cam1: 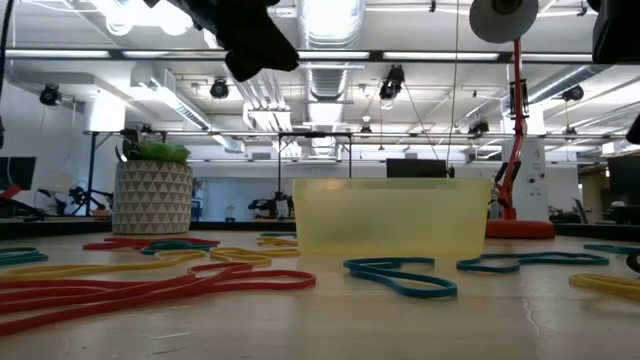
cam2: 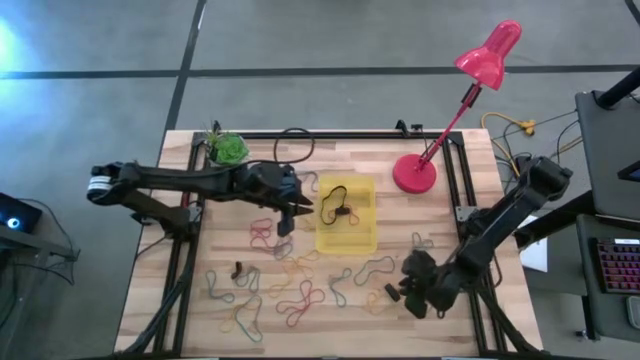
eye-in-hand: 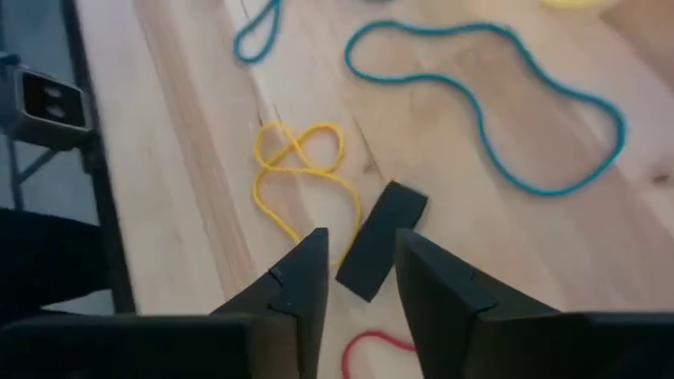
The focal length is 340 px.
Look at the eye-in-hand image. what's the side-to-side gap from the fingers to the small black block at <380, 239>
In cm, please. Right 1.0 centimetres.
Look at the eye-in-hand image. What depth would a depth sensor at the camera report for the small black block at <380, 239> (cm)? 15.6 centimetres.
